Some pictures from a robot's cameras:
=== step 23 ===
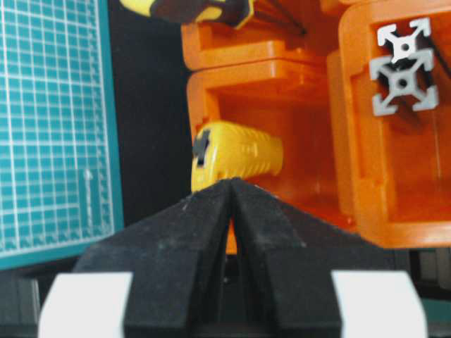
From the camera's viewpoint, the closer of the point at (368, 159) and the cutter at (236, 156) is the point at (368, 159).
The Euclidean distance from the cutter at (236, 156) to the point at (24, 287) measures 18.8 cm.
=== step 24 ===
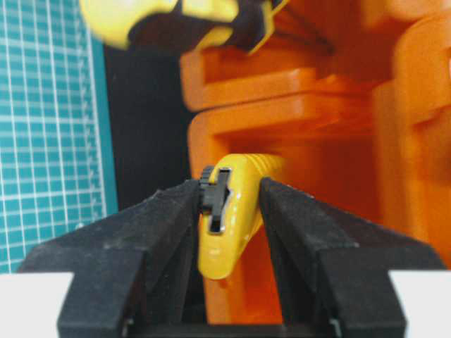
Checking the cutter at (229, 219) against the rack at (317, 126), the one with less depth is the cutter.
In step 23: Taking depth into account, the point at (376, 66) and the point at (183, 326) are 12.8 cm apart.
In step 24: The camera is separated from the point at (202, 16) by 15.7 cm.
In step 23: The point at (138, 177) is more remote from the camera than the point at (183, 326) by 32.9 cm.
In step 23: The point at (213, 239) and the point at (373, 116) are 12.5 cm apart.
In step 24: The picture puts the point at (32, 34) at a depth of 29.7 cm.
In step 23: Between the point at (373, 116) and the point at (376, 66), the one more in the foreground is the point at (376, 66).
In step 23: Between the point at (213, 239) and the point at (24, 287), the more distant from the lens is the point at (24, 287).
